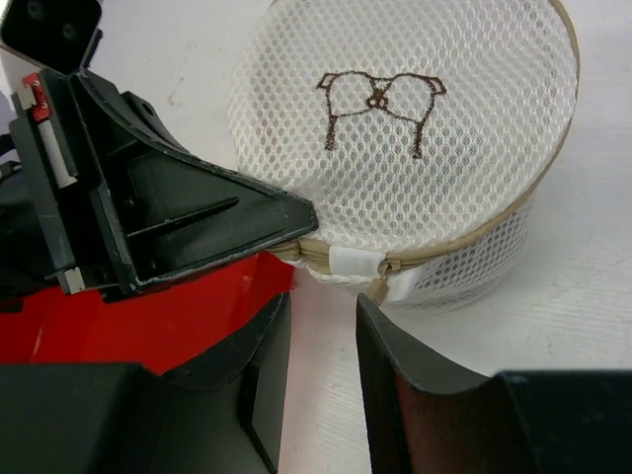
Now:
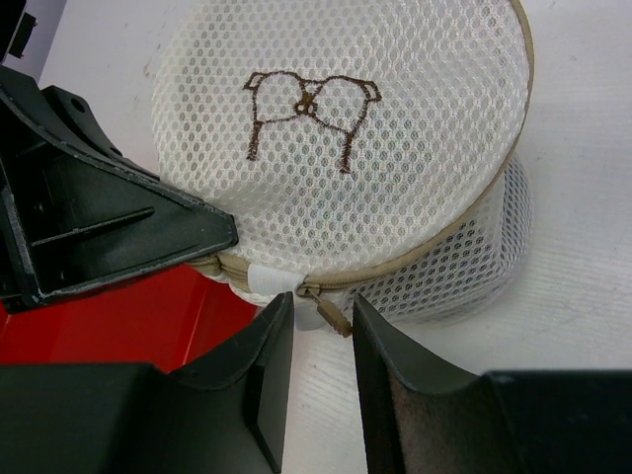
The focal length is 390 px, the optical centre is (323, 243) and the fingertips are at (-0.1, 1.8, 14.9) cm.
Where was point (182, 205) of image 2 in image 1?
[265, 194]
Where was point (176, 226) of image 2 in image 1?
[260, 214]
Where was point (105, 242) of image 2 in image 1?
[190, 232]
